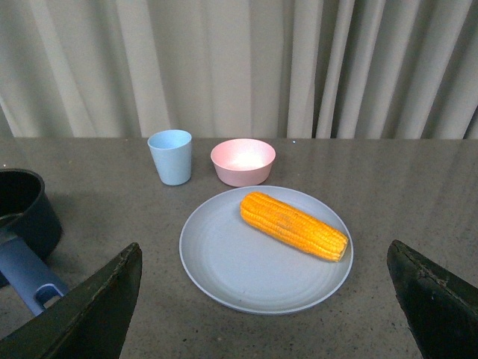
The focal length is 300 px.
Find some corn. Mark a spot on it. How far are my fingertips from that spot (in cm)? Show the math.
Where the fingertips would meet: pixel (262, 249), depth ≈ 10.0 cm
Corn: pixel (271, 216), depth ≈ 40.5 cm
Forward = object depth - fingertip depth = 40.5 - 10.0 = 30.5 cm
Right of the fingertips ≈ 3.6 cm
Down from the fingertips ≈ 2.3 cm
Distance = √(forward² + right² + down²) = √(30.5² + 3.6² + 2.3²) = 30.8 cm
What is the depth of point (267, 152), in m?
0.578
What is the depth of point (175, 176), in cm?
53.9
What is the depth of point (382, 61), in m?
0.613
